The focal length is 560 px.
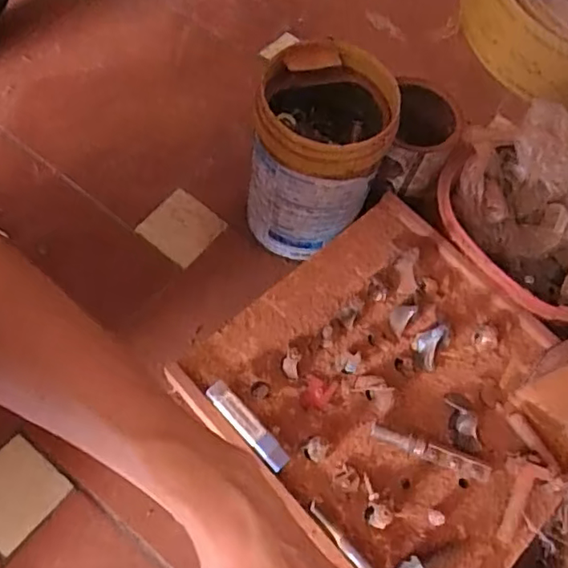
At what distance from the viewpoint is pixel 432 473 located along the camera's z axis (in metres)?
0.489

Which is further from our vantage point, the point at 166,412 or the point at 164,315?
the point at 164,315

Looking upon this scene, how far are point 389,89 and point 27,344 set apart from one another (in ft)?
1.264

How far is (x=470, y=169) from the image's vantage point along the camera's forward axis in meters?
0.608

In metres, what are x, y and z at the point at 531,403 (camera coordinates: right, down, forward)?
(0.231, 0.112, 0.525)

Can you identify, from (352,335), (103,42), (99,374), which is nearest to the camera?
(99,374)

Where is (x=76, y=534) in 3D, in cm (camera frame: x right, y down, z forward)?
(-17.9, 21.6, 48.5)

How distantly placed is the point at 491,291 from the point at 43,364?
439mm

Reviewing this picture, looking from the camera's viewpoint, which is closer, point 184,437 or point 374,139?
point 184,437

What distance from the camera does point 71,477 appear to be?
19.80 inches

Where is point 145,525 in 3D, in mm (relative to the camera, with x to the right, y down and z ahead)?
(-122, 213, 497)

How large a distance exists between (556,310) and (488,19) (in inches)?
18.60

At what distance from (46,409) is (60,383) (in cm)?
2.0

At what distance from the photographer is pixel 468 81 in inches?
32.20

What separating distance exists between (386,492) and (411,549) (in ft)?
0.155

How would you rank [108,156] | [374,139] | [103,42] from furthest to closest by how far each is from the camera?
[103,42] → [108,156] → [374,139]

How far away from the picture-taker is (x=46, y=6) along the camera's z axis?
2.501ft

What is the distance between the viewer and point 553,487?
0.476 meters

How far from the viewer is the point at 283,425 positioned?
49.6cm

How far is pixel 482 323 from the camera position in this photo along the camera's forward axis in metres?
0.551

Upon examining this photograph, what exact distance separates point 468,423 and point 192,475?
0.298m

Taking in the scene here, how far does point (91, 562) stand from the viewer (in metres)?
0.478

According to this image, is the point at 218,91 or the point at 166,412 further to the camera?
the point at 218,91
